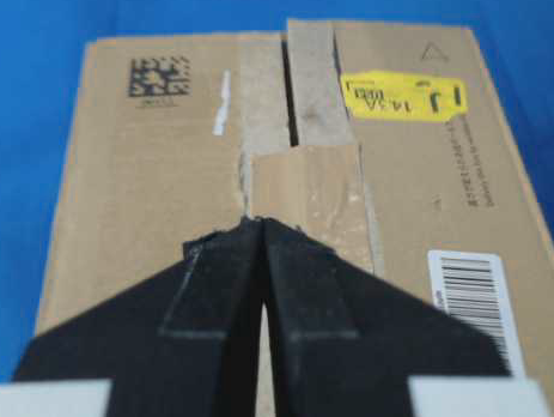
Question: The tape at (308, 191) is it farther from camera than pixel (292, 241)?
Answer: Yes.

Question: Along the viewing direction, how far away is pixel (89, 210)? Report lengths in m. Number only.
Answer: 0.335

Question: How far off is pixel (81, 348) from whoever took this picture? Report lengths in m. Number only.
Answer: 0.095

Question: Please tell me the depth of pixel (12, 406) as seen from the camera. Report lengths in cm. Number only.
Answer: 8.1

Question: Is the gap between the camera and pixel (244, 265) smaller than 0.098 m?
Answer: No.

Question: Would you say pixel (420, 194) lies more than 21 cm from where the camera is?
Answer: Yes.

